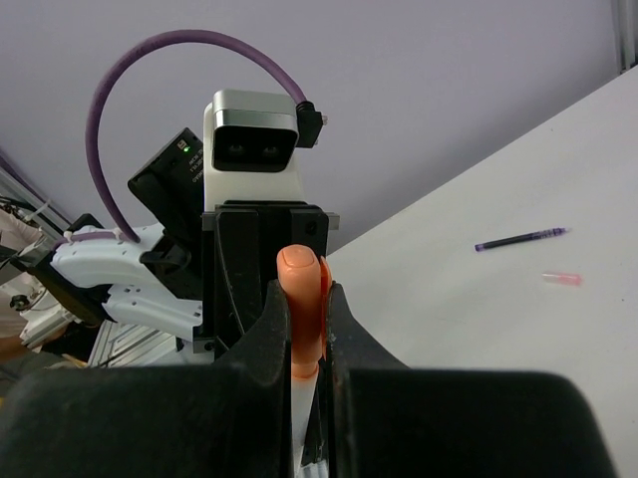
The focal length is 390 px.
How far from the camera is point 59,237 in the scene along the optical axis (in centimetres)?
64.9

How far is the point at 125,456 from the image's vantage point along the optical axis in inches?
1.20

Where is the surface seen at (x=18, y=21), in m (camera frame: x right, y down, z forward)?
(-0.398, -0.292, 0.516)

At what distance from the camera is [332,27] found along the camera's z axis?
1.974 feet

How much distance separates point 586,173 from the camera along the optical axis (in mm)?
563

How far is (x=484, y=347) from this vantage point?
1.505 feet

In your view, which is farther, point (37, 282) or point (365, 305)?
point (37, 282)

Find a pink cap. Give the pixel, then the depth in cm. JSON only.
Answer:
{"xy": [561, 280], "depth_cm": 46.7}

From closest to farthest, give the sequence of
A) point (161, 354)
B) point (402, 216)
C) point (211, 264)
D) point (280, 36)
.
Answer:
point (211, 264), point (280, 36), point (402, 216), point (161, 354)

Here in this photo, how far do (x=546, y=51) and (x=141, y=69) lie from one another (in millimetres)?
689

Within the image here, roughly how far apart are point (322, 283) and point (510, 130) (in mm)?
763

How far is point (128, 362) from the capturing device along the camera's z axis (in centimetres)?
82.9

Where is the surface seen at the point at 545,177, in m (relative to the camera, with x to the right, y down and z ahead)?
(0.354, -0.096, 0.599)

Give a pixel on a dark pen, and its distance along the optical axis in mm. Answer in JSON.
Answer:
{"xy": [518, 238], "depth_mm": 539}

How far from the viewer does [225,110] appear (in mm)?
181

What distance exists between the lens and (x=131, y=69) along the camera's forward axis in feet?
1.868

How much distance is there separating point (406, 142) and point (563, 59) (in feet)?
1.056

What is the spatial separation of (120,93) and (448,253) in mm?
553

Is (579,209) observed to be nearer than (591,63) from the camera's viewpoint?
Yes
